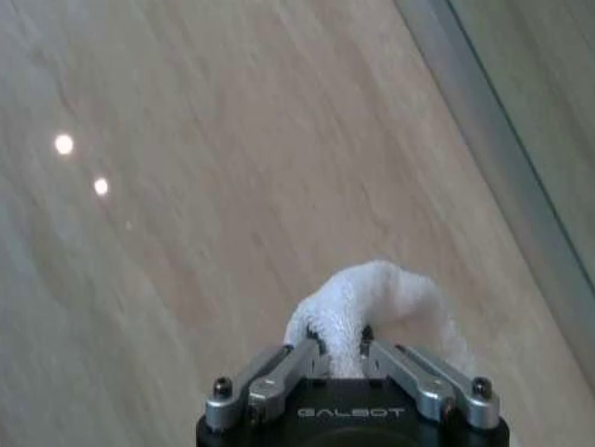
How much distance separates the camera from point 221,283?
339 millimetres

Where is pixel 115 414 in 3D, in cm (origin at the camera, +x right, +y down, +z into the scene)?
(-14.8, 11.7, 32.6)

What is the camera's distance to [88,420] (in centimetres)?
32.4

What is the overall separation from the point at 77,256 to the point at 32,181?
59mm

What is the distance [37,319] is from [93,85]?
5.94 inches

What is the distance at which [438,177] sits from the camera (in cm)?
35.6

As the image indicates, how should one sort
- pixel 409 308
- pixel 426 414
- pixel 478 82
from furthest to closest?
pixel 478 82 > pixel 409 308 > pixel 426 414

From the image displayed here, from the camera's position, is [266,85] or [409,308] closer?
[409,308]

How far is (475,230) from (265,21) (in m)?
0.243

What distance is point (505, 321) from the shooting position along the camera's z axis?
35.3 centimetres

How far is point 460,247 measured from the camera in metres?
0.357

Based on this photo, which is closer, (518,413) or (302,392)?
(302,392)

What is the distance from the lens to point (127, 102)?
336 millimetres

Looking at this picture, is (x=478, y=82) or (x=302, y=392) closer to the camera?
(x=302, y=392)

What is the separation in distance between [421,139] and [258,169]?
0.152 metres

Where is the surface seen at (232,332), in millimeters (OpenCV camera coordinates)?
(-56, 70, 338)

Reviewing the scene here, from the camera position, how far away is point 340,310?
20.5 centimetres

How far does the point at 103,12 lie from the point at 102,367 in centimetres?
22.5

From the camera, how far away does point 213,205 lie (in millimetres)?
340

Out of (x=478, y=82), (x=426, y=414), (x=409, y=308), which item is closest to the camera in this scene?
(x=426, y=414)

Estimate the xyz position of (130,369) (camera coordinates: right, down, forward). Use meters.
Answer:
(-0.138, 0.090, 0.328)

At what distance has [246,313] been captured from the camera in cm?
34.0

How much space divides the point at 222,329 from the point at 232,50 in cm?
18.5
